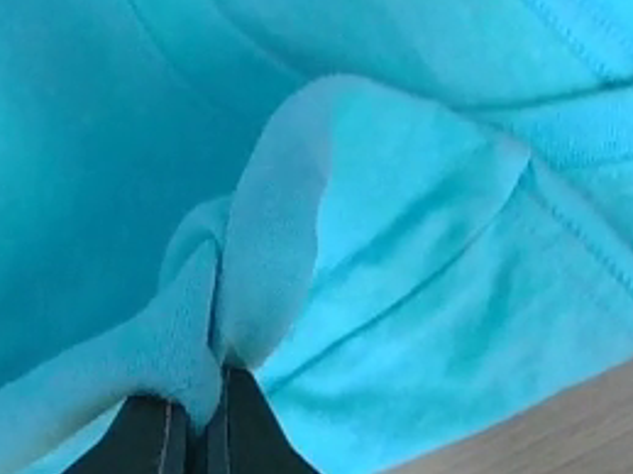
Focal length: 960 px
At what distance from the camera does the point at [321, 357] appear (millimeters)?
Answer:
240 millimeters.
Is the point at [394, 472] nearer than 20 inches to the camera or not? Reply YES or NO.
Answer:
YES.
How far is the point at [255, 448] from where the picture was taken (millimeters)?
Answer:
106 millimeters.
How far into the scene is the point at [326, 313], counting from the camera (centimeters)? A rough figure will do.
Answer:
23 centimeters.
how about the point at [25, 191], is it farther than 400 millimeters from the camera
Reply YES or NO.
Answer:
NO.
